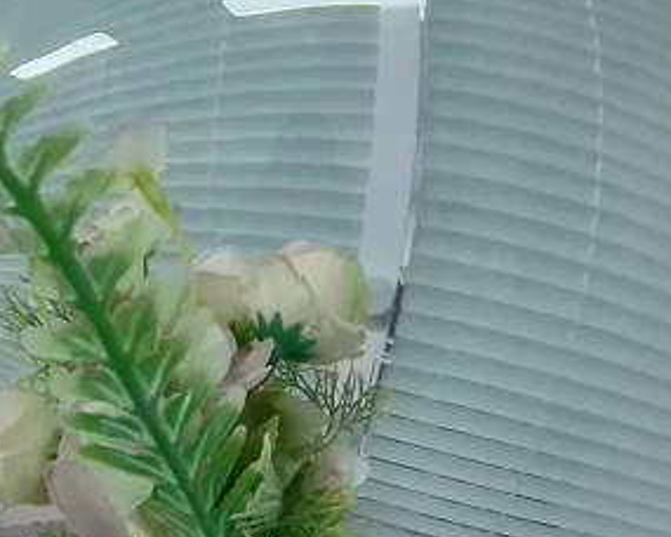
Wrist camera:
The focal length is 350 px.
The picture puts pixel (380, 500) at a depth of 289 millimeters.
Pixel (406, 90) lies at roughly 281 millimeters from the camera.
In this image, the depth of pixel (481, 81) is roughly 285 millimeters.
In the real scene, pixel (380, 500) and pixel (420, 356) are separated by 136 millimeters, point to point.
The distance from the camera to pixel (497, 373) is 281 millimeters.
